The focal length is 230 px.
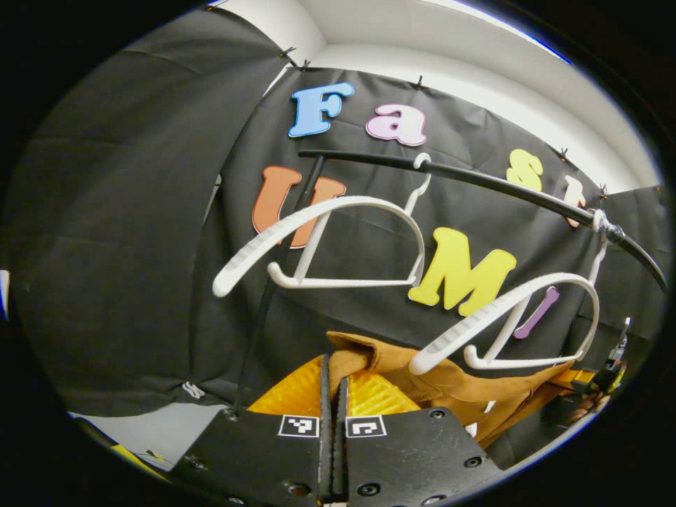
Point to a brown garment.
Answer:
[448, 384]

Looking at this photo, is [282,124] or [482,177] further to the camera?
[282,124]

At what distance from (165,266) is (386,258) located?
768 millimetres

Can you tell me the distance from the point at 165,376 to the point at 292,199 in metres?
1.045

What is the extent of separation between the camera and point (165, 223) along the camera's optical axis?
606 millimetres

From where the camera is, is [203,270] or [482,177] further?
[203,270]

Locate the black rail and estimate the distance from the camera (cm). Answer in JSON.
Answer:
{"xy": [492, 186], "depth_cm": 18.7}

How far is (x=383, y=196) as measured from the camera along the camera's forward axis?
687mm

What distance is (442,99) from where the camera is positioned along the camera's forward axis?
2.154 ft

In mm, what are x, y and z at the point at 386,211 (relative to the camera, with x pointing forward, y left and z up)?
(658, -145, 143)

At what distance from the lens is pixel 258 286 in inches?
28.57

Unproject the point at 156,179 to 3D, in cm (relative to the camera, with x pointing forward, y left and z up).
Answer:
(52.1, 59.1, 28.0)

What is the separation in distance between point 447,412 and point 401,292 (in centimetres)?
61.2

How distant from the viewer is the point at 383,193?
0.687 m

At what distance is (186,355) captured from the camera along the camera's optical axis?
0.753m

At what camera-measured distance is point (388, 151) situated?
69.0 cm

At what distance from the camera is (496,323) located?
0.618 m

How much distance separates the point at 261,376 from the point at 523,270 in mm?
1106

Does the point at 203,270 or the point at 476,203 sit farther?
the point at 203,270
